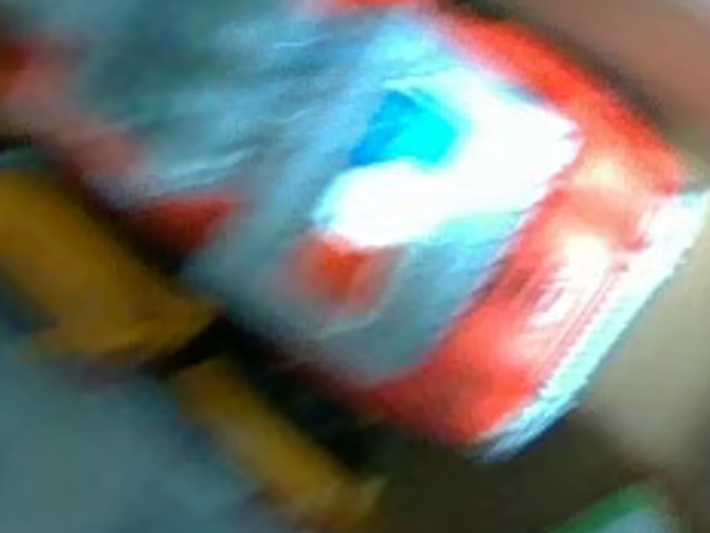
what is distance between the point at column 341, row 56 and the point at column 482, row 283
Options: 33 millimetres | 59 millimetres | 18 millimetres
33 millimetres
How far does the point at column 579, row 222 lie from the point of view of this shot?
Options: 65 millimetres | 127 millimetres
127 millimetres
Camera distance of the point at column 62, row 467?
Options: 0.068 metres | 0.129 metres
0.129 metres
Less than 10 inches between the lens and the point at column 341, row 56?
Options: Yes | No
Yes
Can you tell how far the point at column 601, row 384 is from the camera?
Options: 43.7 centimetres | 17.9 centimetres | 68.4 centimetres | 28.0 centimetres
17.9 centimetres
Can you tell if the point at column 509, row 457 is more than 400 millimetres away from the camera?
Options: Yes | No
No
